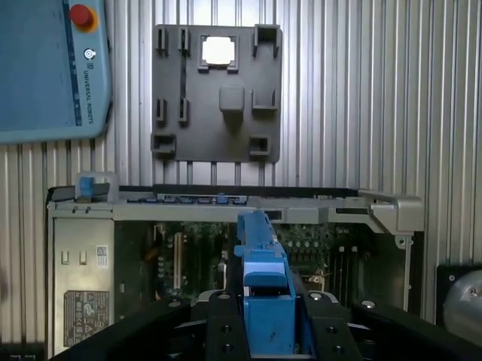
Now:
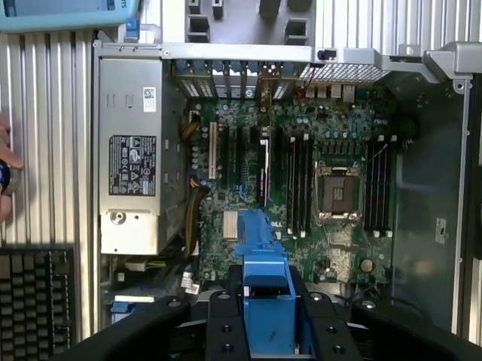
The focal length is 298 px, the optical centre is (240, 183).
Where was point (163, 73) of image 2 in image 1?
[116, 230]
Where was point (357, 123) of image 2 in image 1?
[319, 231]
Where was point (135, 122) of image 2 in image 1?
[89, 279]
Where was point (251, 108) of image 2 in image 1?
hidden
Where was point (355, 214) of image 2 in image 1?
hidden
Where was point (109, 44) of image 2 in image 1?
[63, 205]
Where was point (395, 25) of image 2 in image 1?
[358, 132]
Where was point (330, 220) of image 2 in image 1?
hidden
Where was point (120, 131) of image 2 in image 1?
[74, 287]
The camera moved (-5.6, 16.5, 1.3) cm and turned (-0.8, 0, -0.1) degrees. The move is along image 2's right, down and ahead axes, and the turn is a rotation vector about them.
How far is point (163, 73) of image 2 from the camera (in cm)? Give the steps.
Match in image 1: (116, 230)
Lens distortion: small
Without the rotation = (116, 230) rotated by (0.8, 0, 0.1) degrees = (116, 226)
Shift in y = 226 - 73 = 153 px
Pixels from centre = 226 - 183 = 43 px
Depth = (focal length · move down - pixels from centre · move ahead) / shift = (298 · 16.5 - 43 · 1.3) / 153 = (4917 - 55.9) / 153 = 4861.1 / 153 = 31.8 cm
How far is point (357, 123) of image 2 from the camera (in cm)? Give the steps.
Match in image 1: (319, 231)
Lens distortion: small
Without the rotation = (319, 231) rotated by (0.8, 0, 0.1) degrees = (319, 227)
Shift in y = 227 - 123 = 104 px
Pixels from centre = 227 - 183 = 44 px
Depth = (focal length · move down - pixels from centre · move ahead) / shift = (298 · 16.5 - 44 · 1.3) / 104 = (4917 - 57.2) / 104 = 4859.8 / 104 = 46.7 cm
